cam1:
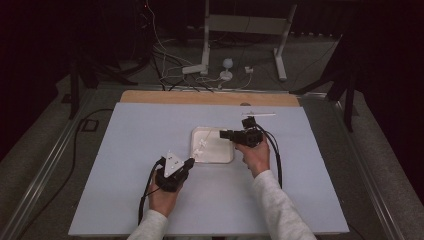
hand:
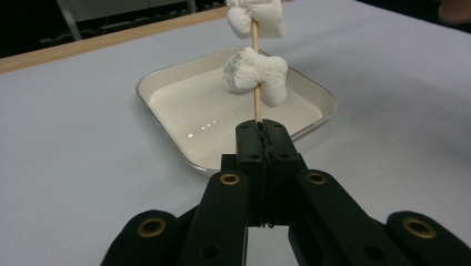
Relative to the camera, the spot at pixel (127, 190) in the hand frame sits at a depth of 172 millimeters.
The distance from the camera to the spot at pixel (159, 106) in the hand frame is 235 millimeters.
